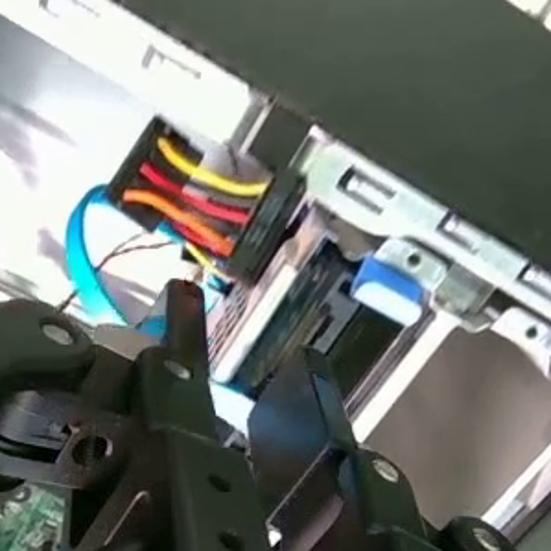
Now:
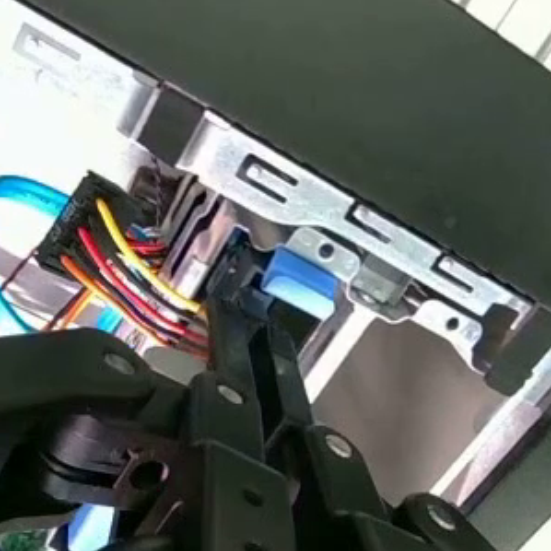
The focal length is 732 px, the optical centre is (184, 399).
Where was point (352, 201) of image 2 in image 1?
[445, 213]
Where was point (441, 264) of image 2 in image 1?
[526, 275]
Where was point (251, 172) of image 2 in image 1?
[351, 184]
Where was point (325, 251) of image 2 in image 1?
[412, 260]
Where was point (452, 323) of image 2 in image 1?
[531, 332]
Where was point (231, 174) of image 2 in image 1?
[331, 185]
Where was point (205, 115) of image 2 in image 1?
[311, 130]
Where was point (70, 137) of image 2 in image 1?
hidden
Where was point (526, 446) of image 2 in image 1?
out of view
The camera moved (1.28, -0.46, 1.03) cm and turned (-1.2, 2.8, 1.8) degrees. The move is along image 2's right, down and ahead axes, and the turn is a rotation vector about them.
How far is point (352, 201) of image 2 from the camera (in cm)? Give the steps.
In image 1: (445, 213)
Lens distortion: small
Corrected for the turn = (445, 213) rotated by (1.2, -2.8, -1.8) degrees = (401, 192)
Disparity in x = 401 - 352 = 49 px
Pixels from centre = 401 - 184 = 217 px
Depth = (focal length × move right - pixels from centre × move ahead) / disparity = (732 × 1.28 - 217 × 1.03) / 49 = (936.96 - 223.51) / 49 = 713.45 / 49 = 14.6 cm
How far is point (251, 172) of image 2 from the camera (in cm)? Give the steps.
In image 1: (351, 184)
Lens distortion: small
Corrected for the turn = (351, 184) rotated by (1.2, -2.8, -1.8) degrees = (308, 165)
Disparity in x = 308 - 251 = 57 px
Pixels from centre = 308 - 184 = 124 px
Depth = (focal length × move right - pixels from centre × move ahead) / disparity = (732 × 1.28 - 124 × 1.03) / 57 = (936.96 - 127.72) / 57 = 809.24 / 57 = 14.2 cm
